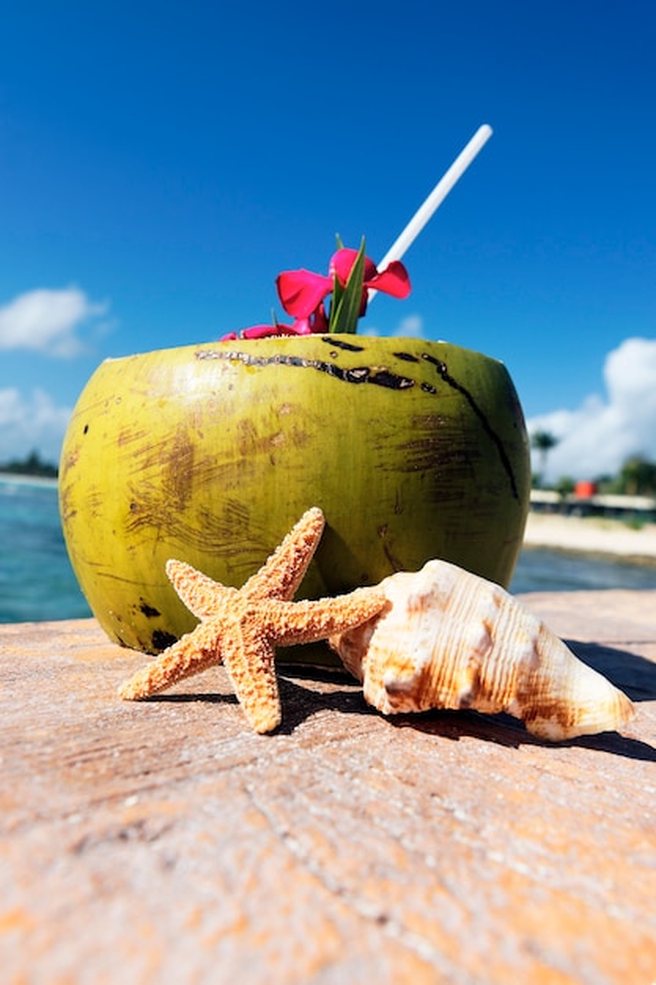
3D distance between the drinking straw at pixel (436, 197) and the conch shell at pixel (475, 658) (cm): 22.2
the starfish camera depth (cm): 27.0
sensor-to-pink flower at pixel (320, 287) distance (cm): 34.4
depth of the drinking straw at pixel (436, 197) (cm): 38.7
